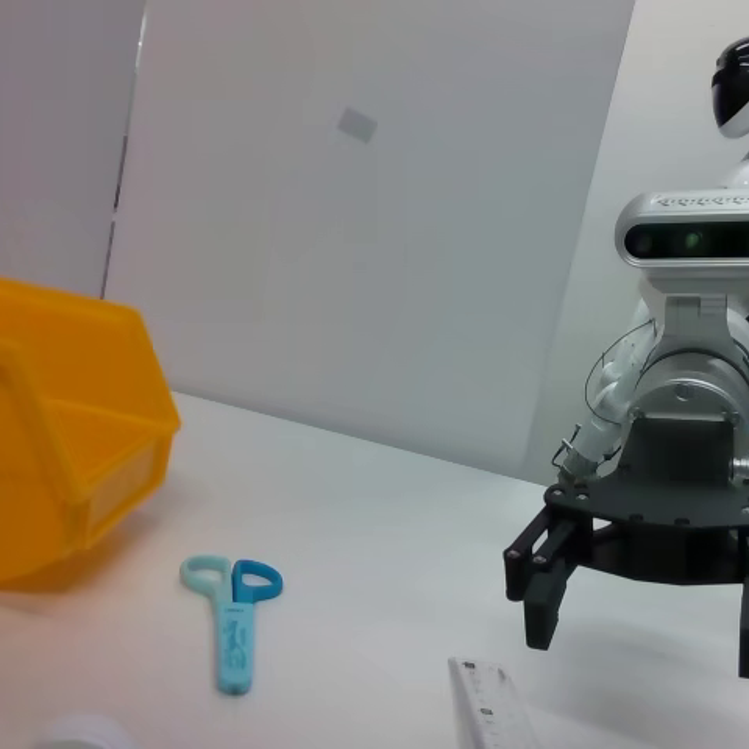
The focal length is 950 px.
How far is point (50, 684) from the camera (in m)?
0.386
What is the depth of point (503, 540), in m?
0.667
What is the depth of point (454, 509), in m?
0.710
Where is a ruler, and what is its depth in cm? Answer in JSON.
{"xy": [492, 718], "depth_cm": 41.3}
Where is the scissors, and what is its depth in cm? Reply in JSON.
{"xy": [231, 599], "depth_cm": 47.6}
